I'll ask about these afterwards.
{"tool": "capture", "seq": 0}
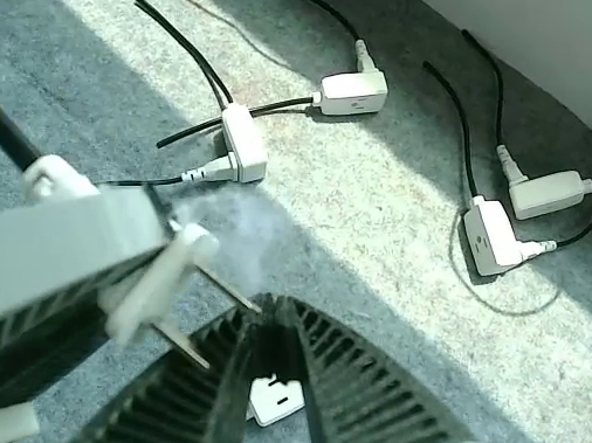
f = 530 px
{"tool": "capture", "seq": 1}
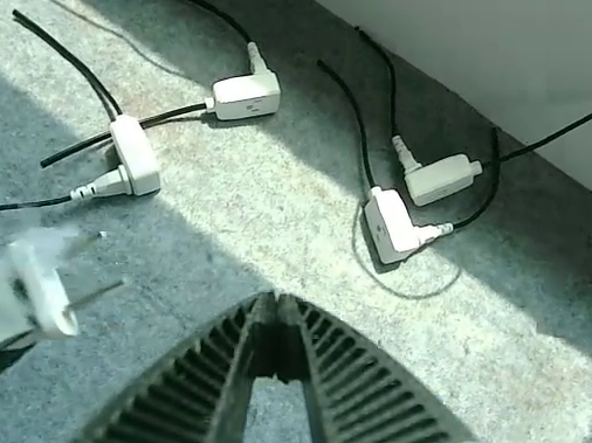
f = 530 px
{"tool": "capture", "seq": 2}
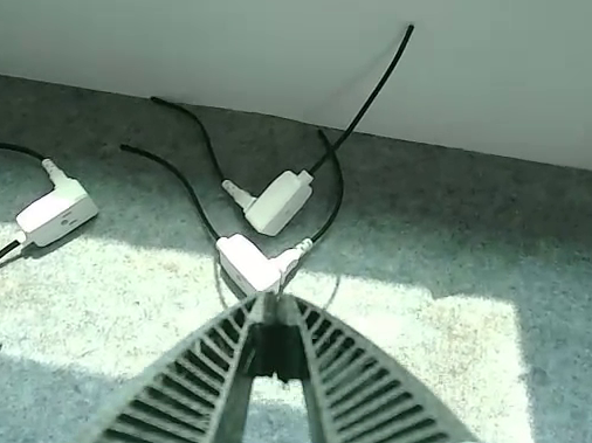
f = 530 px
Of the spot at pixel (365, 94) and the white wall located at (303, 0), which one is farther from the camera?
the spot at pixel (365, 94)
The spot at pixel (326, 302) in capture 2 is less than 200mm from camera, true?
nope
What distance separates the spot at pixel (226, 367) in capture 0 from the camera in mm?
103mm
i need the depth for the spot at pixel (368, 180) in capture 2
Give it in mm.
456mm
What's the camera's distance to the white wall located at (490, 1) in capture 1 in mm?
389mm
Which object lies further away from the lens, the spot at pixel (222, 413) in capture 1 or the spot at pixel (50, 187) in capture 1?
the spot at pixel (50, 187) in capture 1
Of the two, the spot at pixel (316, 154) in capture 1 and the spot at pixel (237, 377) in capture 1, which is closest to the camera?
the spot at pixel (237, 377) in capture 1
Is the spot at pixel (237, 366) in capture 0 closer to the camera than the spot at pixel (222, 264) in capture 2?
yep
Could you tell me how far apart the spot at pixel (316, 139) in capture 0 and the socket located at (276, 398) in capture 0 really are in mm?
189mm
